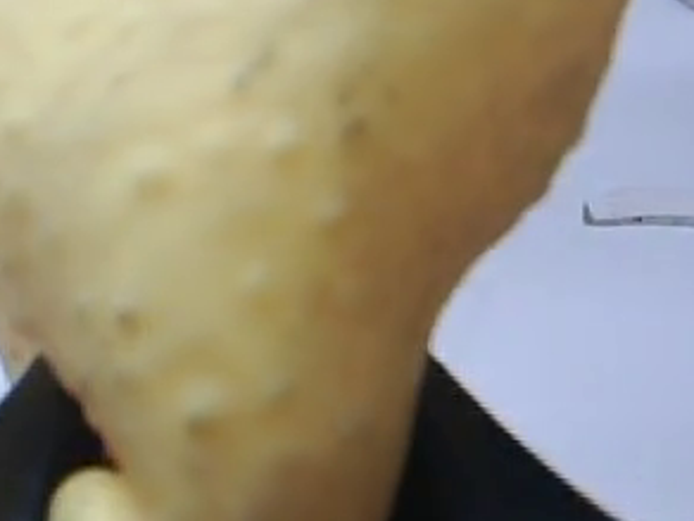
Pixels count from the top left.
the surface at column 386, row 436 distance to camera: 0.09m.
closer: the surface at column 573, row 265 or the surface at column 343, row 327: The surface at column 343, row 327.
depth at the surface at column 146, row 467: 0.09m.
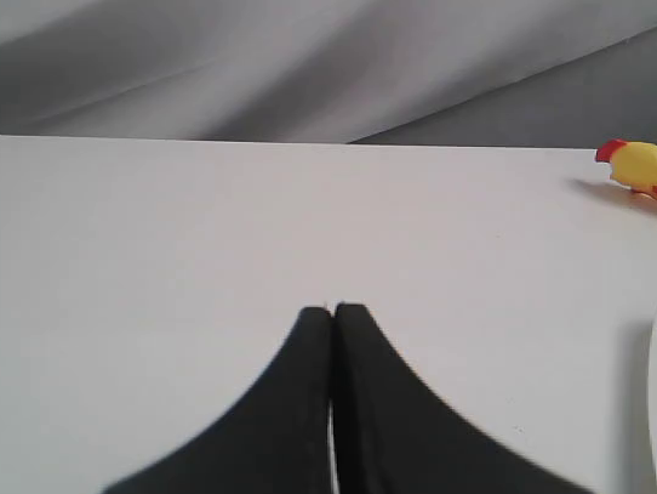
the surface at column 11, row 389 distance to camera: 0.35m.
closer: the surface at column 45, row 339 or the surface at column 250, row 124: The surface at column 45, row 339.
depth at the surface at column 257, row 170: 0.59m.
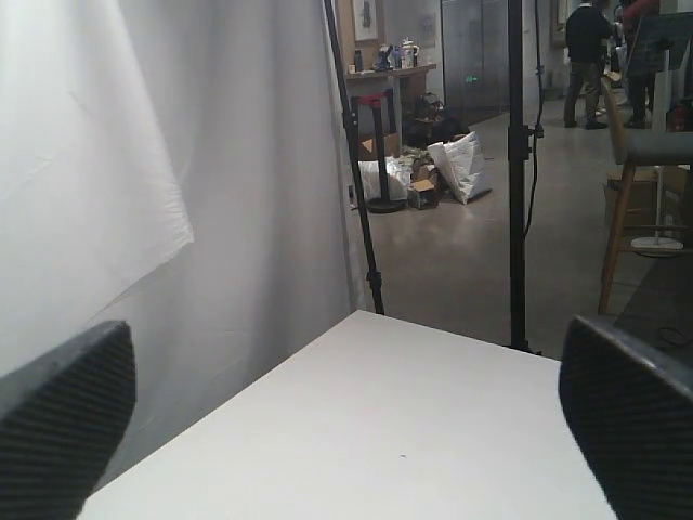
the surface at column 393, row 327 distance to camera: 0.90m.
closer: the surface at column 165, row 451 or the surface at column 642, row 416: The surface at column 642, row 416.
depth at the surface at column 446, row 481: 0.58m.
